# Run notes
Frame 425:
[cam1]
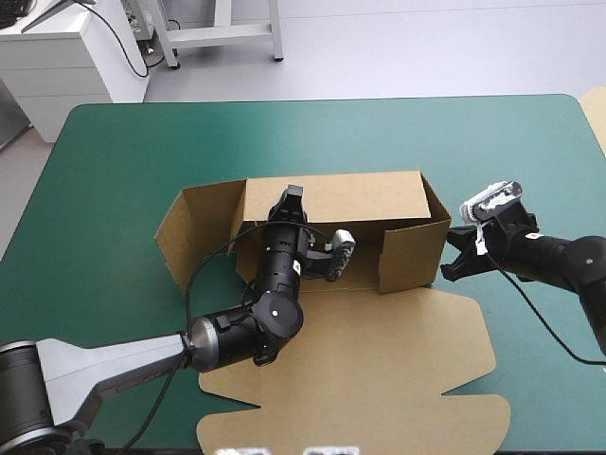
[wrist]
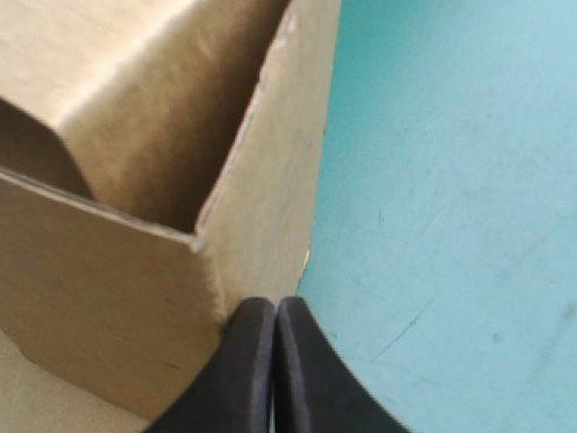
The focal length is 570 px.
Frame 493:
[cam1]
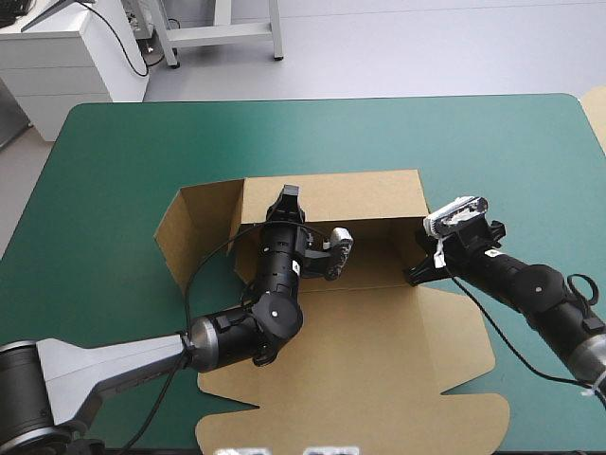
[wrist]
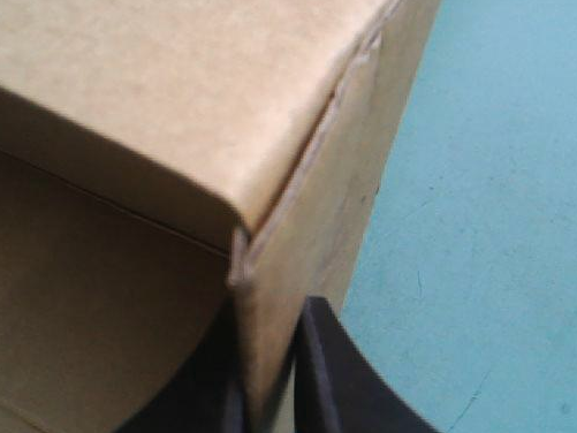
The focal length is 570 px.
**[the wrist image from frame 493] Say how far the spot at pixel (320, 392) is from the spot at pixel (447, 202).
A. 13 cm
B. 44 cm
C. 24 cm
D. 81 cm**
C

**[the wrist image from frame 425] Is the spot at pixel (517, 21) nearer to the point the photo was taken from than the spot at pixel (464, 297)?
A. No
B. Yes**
A

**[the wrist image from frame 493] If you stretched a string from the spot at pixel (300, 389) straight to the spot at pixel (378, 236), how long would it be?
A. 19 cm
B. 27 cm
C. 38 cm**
A

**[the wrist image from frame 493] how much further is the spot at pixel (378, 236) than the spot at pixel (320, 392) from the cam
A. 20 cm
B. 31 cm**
A

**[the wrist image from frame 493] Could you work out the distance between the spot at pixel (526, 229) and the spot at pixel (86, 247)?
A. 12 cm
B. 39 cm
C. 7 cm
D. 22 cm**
D

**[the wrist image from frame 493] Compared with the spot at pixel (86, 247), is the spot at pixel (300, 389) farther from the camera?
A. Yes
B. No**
B

